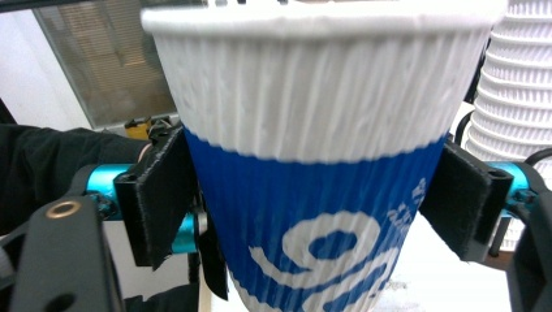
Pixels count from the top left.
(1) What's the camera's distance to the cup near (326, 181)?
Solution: 5.9 centimetres
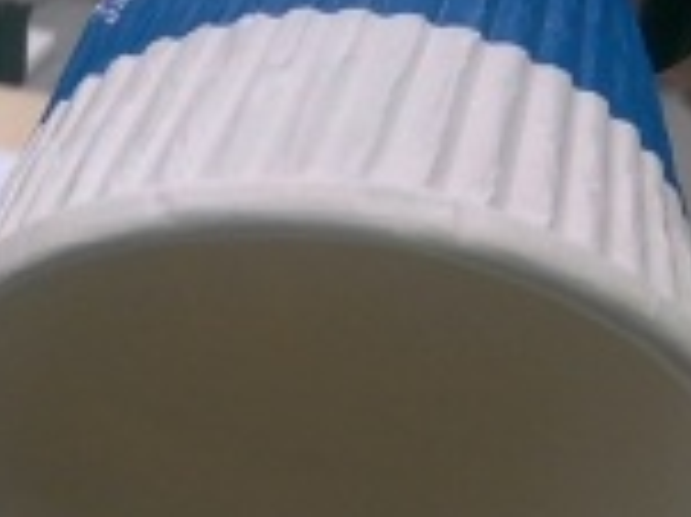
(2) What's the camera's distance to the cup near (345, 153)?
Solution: 7.1 centimetres
